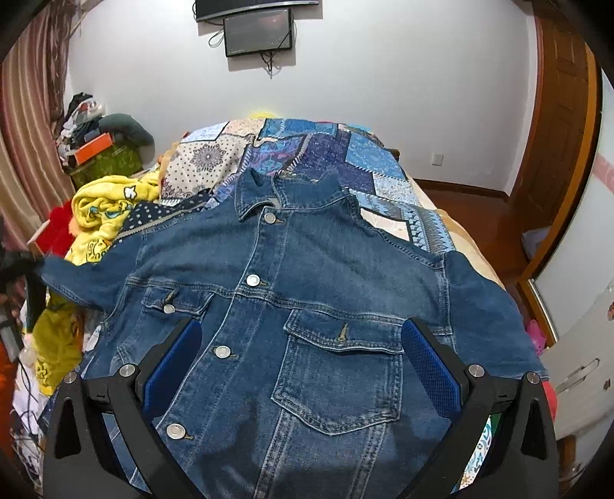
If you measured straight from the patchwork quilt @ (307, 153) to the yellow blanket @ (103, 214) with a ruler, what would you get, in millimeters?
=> Best guess: 542 mm.
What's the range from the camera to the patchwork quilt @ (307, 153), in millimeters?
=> Estimated at 560 mm.
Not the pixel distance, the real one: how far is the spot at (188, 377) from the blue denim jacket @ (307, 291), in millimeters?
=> Looks like 172 mm.
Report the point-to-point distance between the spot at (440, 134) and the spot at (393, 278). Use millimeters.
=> Just about 1627 mm.
